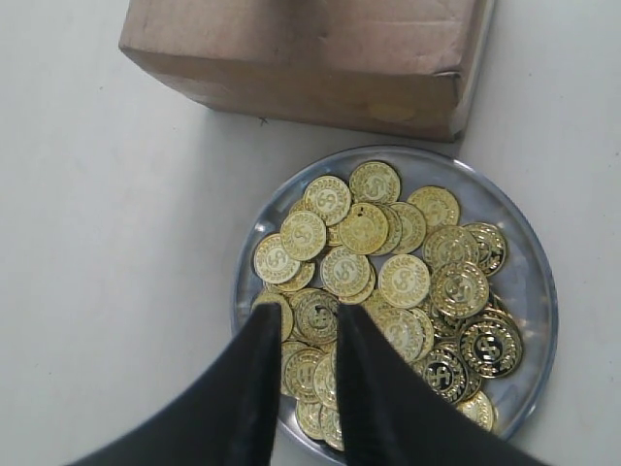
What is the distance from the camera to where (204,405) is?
0.239 ft

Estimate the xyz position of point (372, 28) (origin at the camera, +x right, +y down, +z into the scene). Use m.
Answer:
(0.029, -0.085, 0.224)

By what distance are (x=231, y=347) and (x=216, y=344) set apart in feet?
0.88

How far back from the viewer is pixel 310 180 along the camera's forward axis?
0.33 metres

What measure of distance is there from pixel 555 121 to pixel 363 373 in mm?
261

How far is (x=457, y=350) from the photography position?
0.28 metres

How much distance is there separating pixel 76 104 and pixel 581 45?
0.40m

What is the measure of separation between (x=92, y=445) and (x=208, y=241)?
0.18 metres

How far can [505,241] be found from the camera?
11.12 inches

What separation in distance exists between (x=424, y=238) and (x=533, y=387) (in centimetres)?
10.1

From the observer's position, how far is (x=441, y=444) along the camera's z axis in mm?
63

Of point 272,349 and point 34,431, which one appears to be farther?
point 34,431

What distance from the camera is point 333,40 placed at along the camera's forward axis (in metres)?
0.23

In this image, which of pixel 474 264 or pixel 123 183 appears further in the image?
pixel 123 183

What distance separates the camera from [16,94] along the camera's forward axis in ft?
1.52

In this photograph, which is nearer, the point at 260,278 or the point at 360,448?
the point at 360,448

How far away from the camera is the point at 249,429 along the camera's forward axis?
6.6 centimetres

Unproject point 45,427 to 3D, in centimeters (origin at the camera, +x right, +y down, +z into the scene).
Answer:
(-21.5, 17.6, 39.2)

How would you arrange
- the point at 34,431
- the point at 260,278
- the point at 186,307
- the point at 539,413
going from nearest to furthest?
the point at 539,413 < the point at 260,278 < the point at 186,307 < the point at 34,431

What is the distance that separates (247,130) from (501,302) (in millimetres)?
213

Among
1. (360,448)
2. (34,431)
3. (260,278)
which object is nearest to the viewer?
(360,448)

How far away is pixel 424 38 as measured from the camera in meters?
0.21

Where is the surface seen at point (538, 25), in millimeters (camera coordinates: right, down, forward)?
(143, -116, 300)
